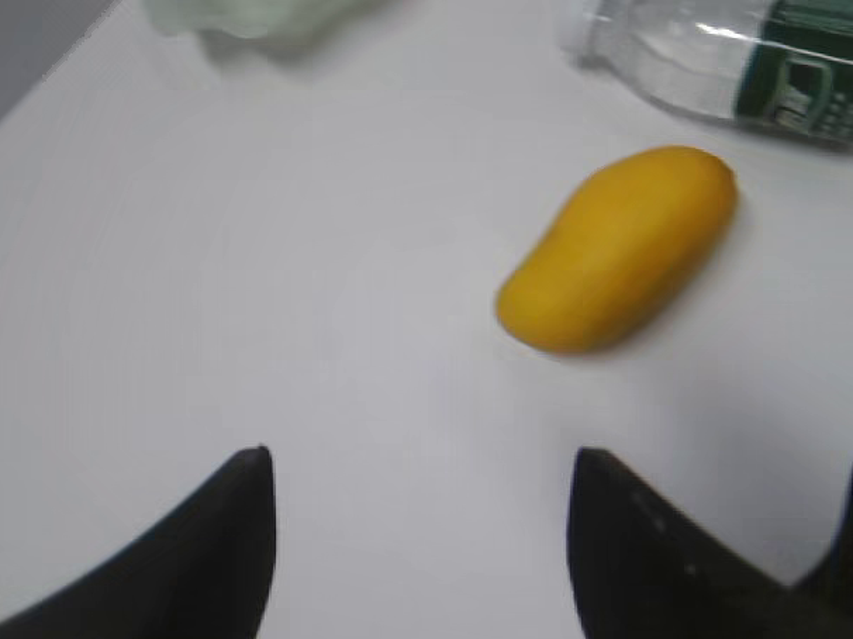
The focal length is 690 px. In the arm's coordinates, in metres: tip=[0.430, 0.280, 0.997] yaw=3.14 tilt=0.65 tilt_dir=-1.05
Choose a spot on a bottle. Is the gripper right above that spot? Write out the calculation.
Bottle: pixel (766, 64)
Where the gripper would land: (578, 470)
Gap right in the image: about 0.083 m
Gap up in the image: about 0.157 m
Image right, in the arm's axes = (cos(yaw), sin(yaw)) = (cos(3.14), sin(3.14)) = (-1.000, 0.002)
Image up, in the arm's axes = (-sin(yaw), cos(yaw)) = (-0.002, -1.000)
Move = gap right * image right + gap up * image up = 0.083 * (-1.000, 0.002) + 0.157 * (-0.002, -1.000) = (-0.083, -0.157) m
Goal = tip + move = (0.430, 0.280) + (-0.083, -0.157) = (0.347, 0.123) m
Distance to move = sqrt((-0.083)^2 + (-0.157)^2) = 0.178 m
Lined up (within 0.02 m)? 0.178 >= 0.02, so no
